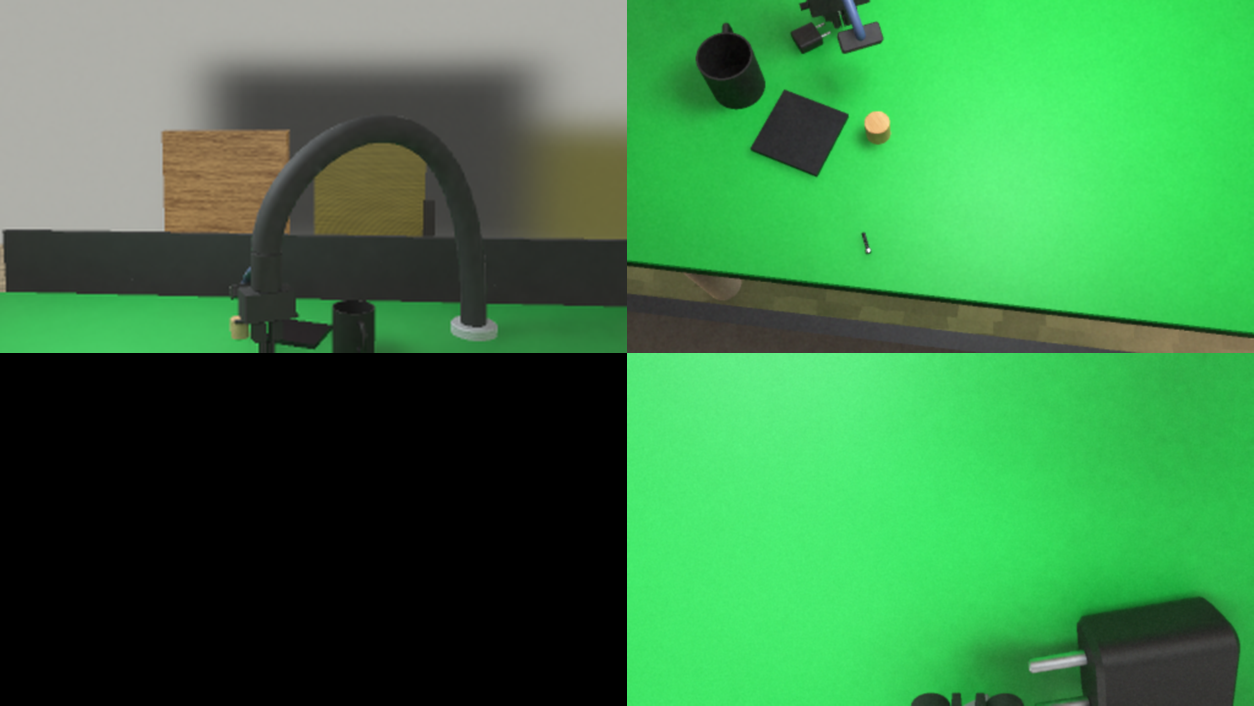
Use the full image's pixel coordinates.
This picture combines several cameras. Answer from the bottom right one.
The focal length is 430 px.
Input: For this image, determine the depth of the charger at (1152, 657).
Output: Approximately 11.4 centimeters.
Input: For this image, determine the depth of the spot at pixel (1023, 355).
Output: Approximately 10.1 centimeters.
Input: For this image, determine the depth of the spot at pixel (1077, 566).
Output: Approximately 12.7 centimeters.
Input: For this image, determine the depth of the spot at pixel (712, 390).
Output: Approximately 10.4 centimeters.
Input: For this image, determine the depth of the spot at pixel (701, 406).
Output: Approximately 10.6 centimeters.
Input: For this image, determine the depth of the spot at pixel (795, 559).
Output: Approximately 12.5 centimeters.
